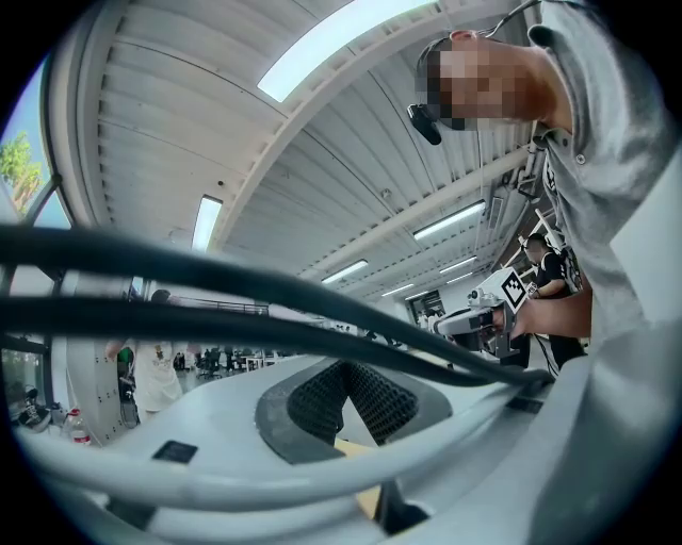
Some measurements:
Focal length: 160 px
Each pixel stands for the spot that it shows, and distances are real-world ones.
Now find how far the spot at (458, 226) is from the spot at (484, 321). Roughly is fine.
My estimate is 3.70 m.
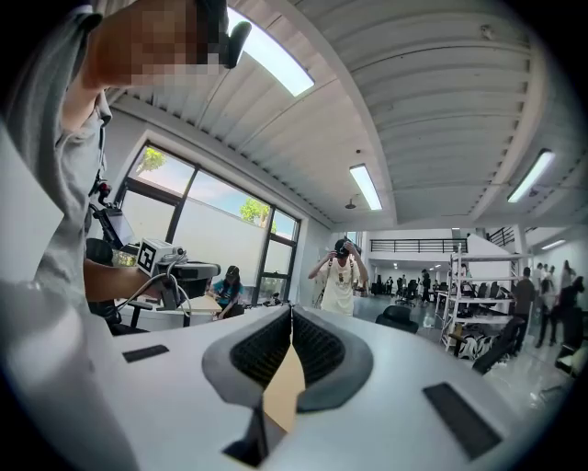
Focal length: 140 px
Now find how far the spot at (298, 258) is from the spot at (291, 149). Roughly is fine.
My estimate is 2.35 m.
